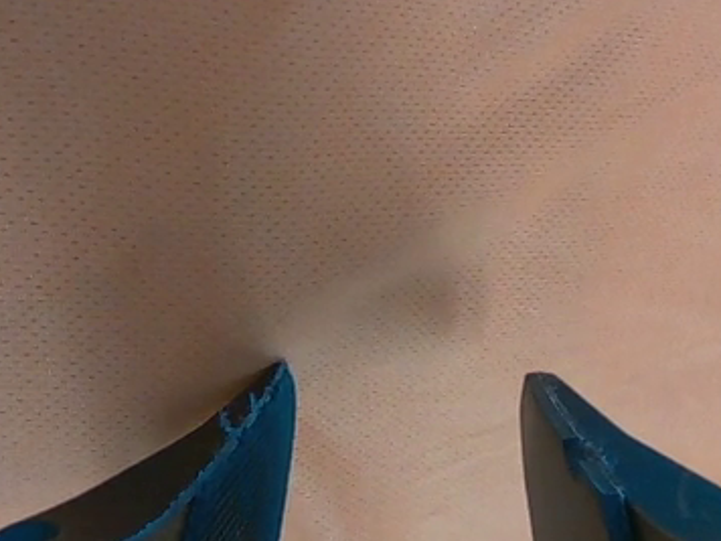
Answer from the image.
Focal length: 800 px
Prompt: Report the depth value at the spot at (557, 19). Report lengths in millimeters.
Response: 141 millimeters

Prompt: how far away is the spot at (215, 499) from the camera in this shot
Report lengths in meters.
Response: 0.091 meters

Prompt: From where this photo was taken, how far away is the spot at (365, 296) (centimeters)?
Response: 15.4 centimeters

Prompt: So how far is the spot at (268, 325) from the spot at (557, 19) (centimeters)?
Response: 7.6 centimeters

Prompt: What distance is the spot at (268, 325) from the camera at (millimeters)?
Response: 148 millimeters

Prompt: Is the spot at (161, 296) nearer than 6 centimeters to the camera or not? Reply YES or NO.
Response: NO

